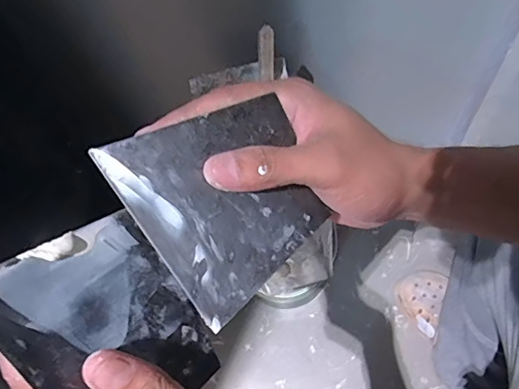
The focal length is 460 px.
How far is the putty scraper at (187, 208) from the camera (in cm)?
25.2
